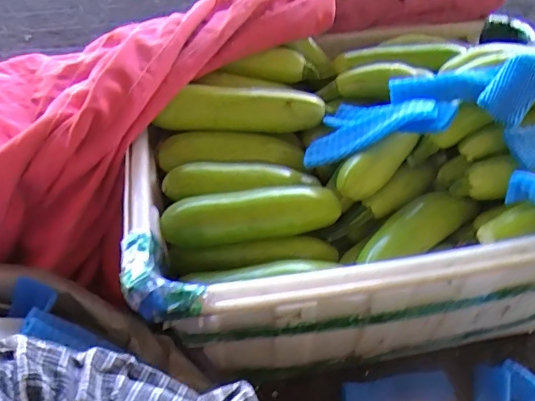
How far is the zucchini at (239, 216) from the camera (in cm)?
57.8
